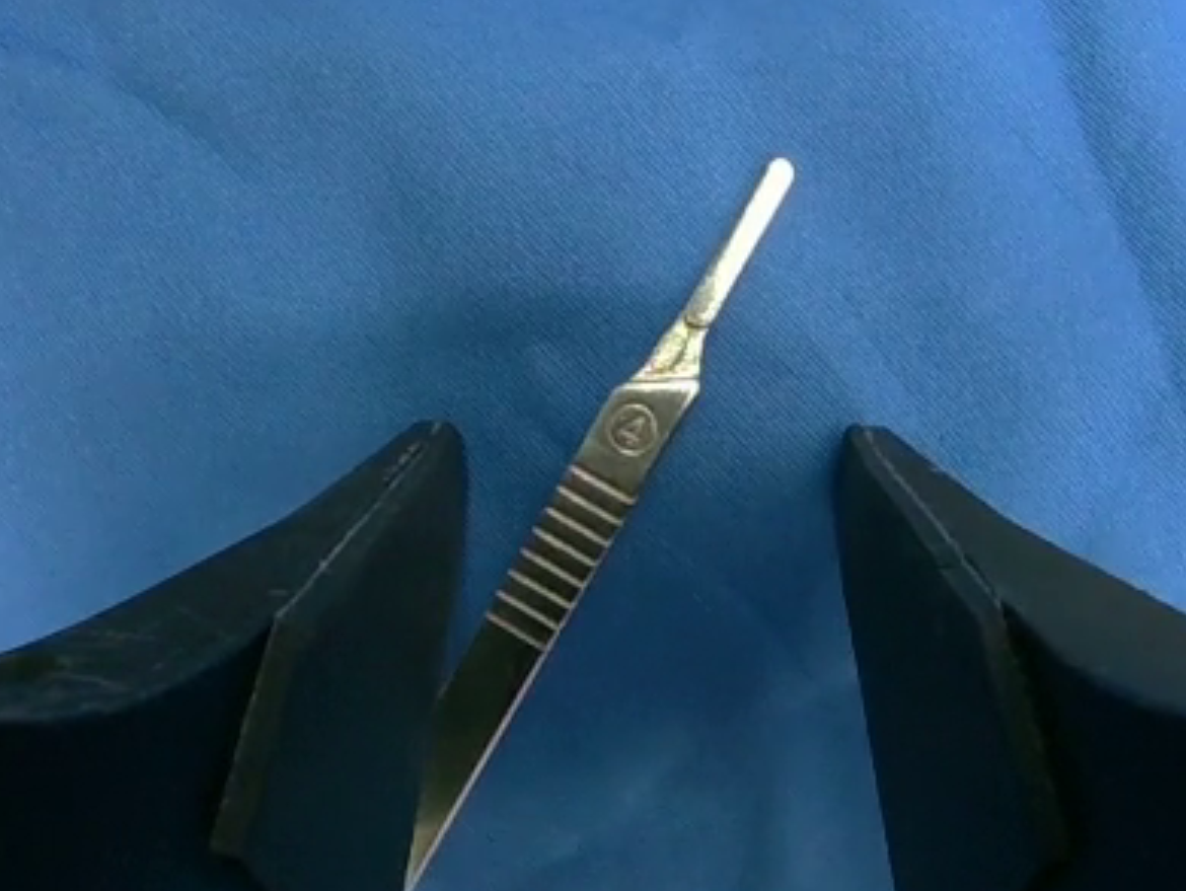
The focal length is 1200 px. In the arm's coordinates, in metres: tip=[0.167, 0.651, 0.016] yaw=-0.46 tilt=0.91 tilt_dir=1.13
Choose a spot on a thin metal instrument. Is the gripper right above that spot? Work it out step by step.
Thin metal instrument: pixel (597, 485)
Where the gripper would land: (627, 432)
Offset right in the picture: about -0.004 m
Offset up in the picture: about -0.006 m
Picture right, in the arm's axes = (cos(yaw), sin(yaw)) = (cos(-0.46), sin(-0.46)) = (0.896, -0.444)
Picture up, in the arm's axes = (-sin(yaw), cos(yaw)) = (0.444, 0.896)
Move = offset right * picture right + offset up * picture up = -0.004 * (0.896, -0.444) + (-0.006) * (0.444, 0.896) = (-0.006, -0.004) m
Target = tip + move = (0.167, 0.651) + (-0.006, -0.004) = (0.161, 0.647) m
Distance to move = sqrt((-0.006)^2 + (-0.004)^2) = 0.007 m
Lined up (within 0.02 m)? 0.007 < 0.02, so yes
